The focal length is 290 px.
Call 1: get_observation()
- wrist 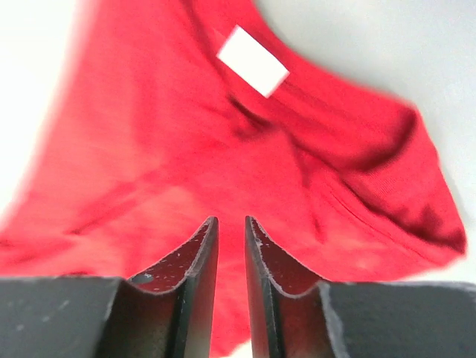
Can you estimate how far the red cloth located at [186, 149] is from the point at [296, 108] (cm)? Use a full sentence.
As the crow flies, the point at [296, 108] to the red cloth located at [186, 149] is 7.5 centimeters.
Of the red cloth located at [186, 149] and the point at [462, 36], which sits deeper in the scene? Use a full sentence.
Of the red cloth located at [186, 149] and the point at [462, 36], the one farther from the camera is the red cloth located at [186, 149].
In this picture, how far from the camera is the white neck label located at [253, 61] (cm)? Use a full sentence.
The estimated depth of the white neck label located at [253, 61] from the camera is 15.7 centimeters.
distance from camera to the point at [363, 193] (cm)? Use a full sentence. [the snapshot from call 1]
In camera coordinates, the point at [363, 193] has a depth of 16.1 centimeters.
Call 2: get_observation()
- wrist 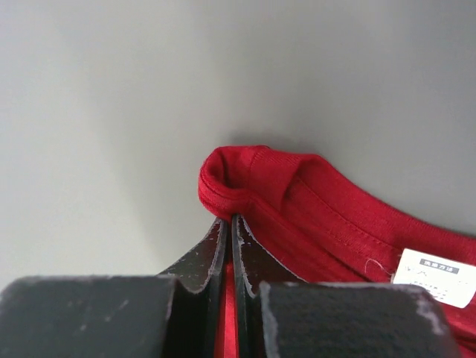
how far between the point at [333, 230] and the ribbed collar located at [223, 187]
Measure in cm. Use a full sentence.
The estimated distance from the ribbed collar located at [223, 187] to the point at [333, 230] is 5.4 centimeters.
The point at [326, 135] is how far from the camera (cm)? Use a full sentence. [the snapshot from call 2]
The photo places the point at [326, 135] at a depth of 12.2 centimeters.
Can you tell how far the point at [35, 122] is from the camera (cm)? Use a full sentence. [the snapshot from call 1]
The point at [35, 122] lies at roughly 24.2 centimeters from the camera.
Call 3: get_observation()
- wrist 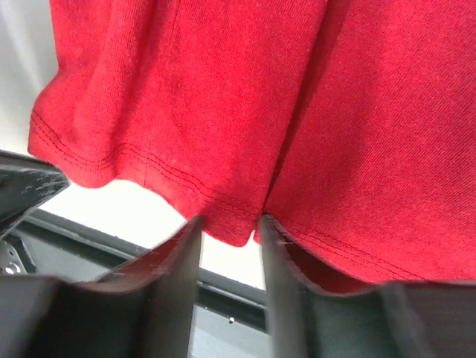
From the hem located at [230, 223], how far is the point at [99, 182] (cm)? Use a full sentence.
Taking depth into account, the hem located at [230, 223] and the point at [99, 182] are 7.6 centimeters apart.
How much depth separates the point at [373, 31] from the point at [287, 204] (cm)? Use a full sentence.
Along the optical axis, the point at [287, 204] is offset behind the point at [373, 31] by 4.2 centimeters.
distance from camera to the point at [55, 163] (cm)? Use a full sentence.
The point at [55, 163] is at a depth of 15.3 centimeters.
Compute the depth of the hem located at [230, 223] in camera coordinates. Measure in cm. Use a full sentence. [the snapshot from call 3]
The camera sees the hem located at [230, 223] at a depth of 14.5 centimeters.
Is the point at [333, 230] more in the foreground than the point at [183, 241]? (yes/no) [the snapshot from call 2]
yes
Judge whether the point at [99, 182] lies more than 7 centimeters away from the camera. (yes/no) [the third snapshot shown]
yes
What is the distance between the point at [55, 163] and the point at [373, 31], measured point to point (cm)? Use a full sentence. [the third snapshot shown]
The vector from the point at [55, 163] to the point at [373, 31] has a length of 15.8 centimeters.
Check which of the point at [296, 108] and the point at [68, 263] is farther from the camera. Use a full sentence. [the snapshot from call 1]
Of the two, the point at [296, 108] and the point at [68, 263], the farther is the point at [68, 263].
